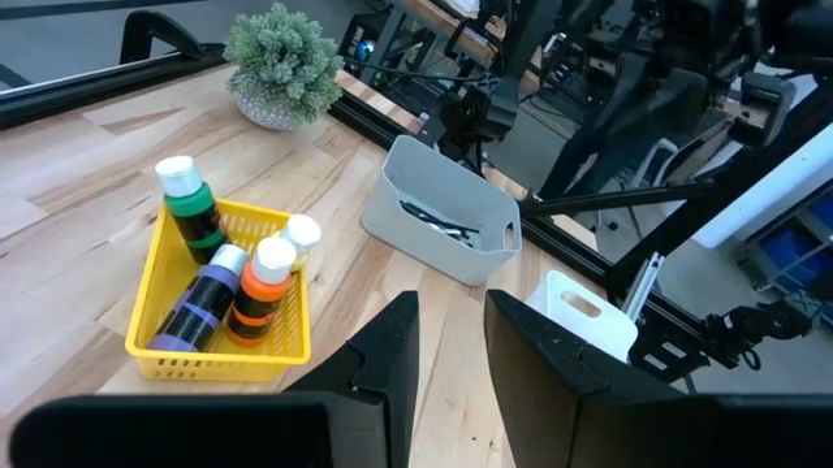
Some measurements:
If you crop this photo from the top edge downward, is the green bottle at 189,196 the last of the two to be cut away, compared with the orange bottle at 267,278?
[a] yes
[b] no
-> b
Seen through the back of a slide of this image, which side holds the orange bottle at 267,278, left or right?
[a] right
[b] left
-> a
